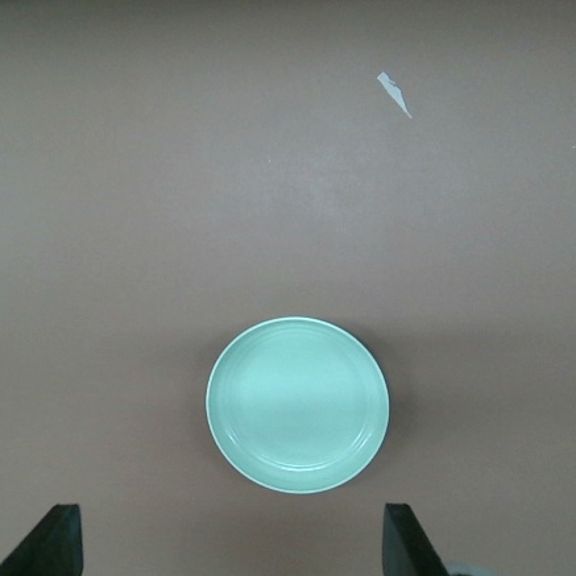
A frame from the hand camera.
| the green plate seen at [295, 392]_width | 7.7 inches |
